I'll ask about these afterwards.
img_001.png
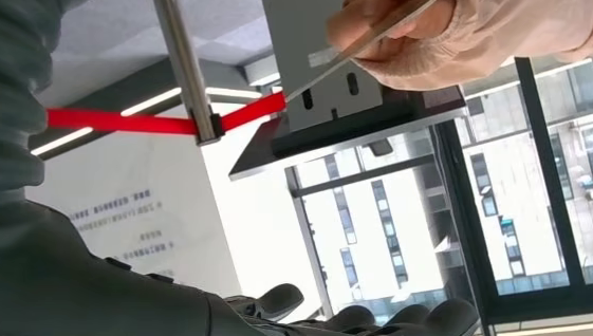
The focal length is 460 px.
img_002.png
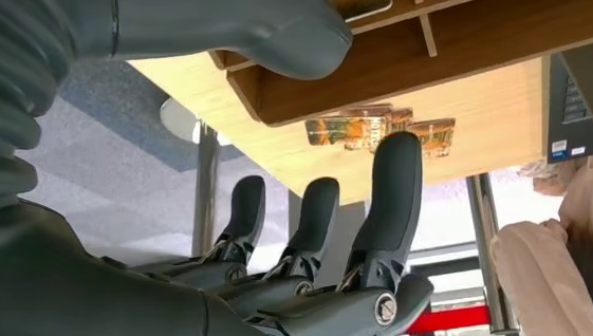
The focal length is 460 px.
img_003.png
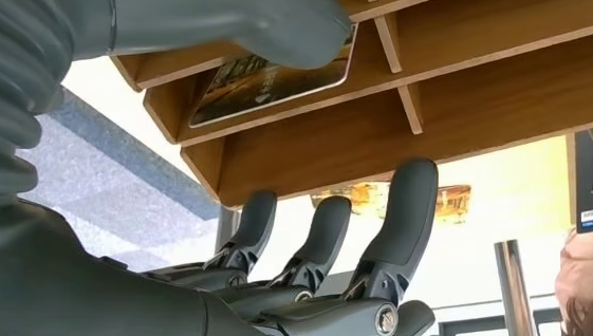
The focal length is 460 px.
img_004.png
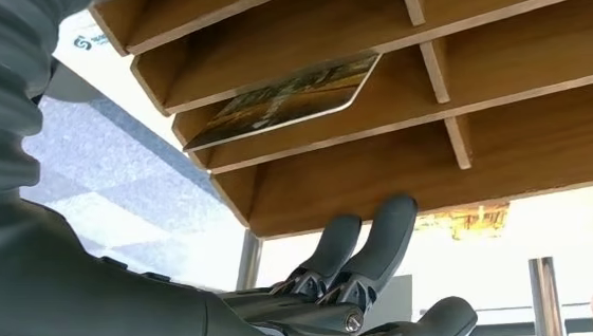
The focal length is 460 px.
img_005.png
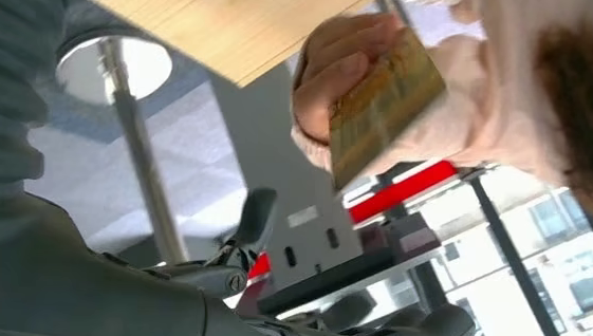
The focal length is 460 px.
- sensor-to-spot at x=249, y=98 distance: 3.9 feet
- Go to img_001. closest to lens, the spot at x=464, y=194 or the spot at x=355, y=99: The spot at x=355, y=99
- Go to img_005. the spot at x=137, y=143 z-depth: 5.2 feet
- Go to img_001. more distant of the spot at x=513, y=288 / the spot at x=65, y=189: The spot at x=65, y=189
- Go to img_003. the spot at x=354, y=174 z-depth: 0.6 feet
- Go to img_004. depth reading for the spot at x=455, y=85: 0.5 feet
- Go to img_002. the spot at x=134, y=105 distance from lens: 5.8 feet
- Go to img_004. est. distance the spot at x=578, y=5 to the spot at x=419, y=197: 0.3 feet
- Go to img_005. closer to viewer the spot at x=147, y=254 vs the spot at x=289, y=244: The spot at x=289, y=244
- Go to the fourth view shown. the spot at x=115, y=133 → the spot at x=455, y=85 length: 5.8 feet
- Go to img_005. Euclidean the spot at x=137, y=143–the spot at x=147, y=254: 5.8 feet
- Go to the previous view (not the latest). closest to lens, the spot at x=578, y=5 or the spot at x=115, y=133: The spot at x=578, y=5
